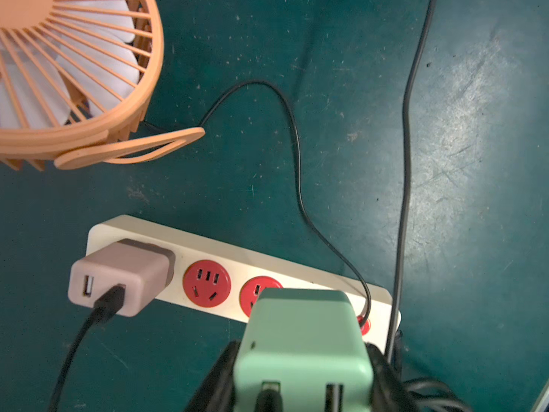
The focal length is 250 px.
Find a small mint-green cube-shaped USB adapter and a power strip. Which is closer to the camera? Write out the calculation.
Small mint-green cube-shaped USB adapter: at (303, 350), depth ≈ 7.6 cm
Power strip: at (240, 263), depth ≈ 19.1 cm
Depths: 7.6 < 19.1
Answer: small mint-green cube-shaped USB adapter
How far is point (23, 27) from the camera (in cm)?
10.6
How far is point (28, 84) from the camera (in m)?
0.109
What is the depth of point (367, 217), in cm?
21.5
